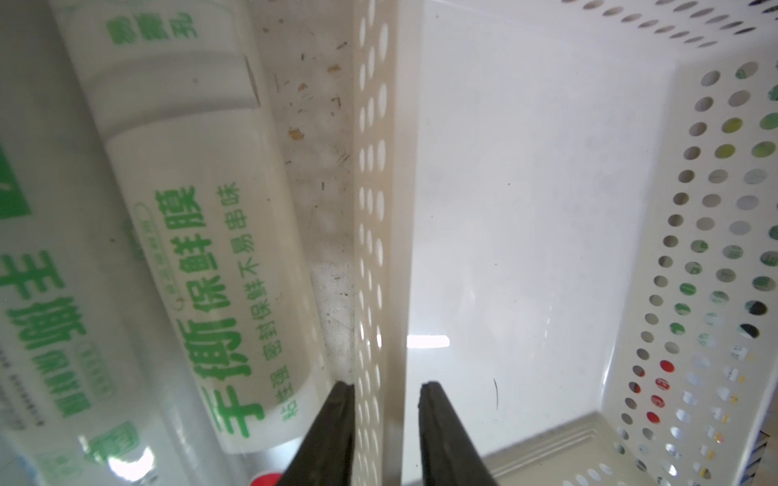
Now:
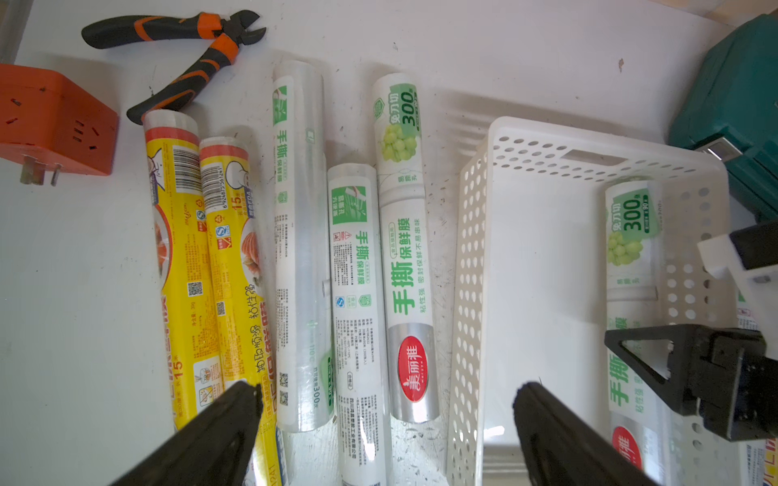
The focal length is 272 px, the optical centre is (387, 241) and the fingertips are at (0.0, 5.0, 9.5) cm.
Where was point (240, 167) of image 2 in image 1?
out of view
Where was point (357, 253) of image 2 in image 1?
[24, 332]
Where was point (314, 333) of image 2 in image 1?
out of view
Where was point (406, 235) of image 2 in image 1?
[197, 245]
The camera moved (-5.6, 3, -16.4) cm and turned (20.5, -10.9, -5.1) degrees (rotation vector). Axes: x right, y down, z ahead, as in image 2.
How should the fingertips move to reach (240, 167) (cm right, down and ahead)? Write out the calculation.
Same point in image 1: out of view, so can't triangulate
Estimated depth ≈ 24.5 cm
Right of the camera ≈ -13.3 cm
Down from the camera ≈ -6.3 cm
Offset = (right, down, depth) - fingertips = (-13.3, -6.3, 24.5) - (0.0, 5.0, 9.5) = (-13.3, -11.3, 15.0) cm
Between the fingers? no
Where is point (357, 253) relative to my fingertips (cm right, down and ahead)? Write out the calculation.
Same point in image 1: (24, 332)
Lens distortion: small
With the camera's turn undone = (24, 332) rotated by (-20.5, 10.9, 5.1) degrees = (89, 392)
Parallax in x = 89 - 357 = -268 px
Pixels from centre = 89 - 387 = -298 px
Depth = (focal length * move right - pixels from centre * move ahead) / parallax = (272 * (-5.6) - (-298) * (-16.4)) / (-268) = (-1523.2 - 4887.2) / (-268) = -6410.4 / (-268) = 23.9 cm
Right of the camera = (x - centre x) * depth / focal length = (357 - 387) * 23.9 / 272 = -2.6 cm
Down from the camera = (y - centre y) * depth / focal length = (253 - 241) * 23.9 / 272 = 1.1 cm
Offset = (right, down, depth) - fingertips = (-2.6, 1.1, 23.9) - (0.0, 5.0, 9.5) = (-2.6, -3.9, 14.4) cm
Between the fingers? no
